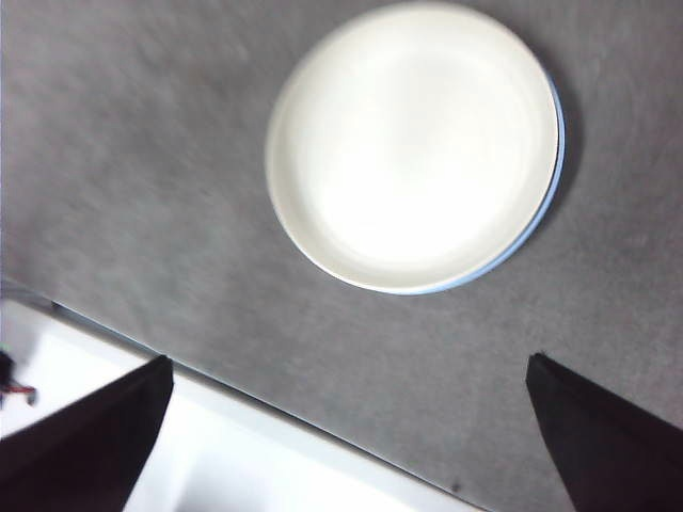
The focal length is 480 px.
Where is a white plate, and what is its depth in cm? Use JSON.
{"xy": [411, 144], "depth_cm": 35.5}
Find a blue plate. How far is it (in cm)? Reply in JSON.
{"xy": [561, 137], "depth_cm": 30.4}
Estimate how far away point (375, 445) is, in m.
0.35
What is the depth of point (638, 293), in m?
0.29
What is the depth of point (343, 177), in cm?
37.2
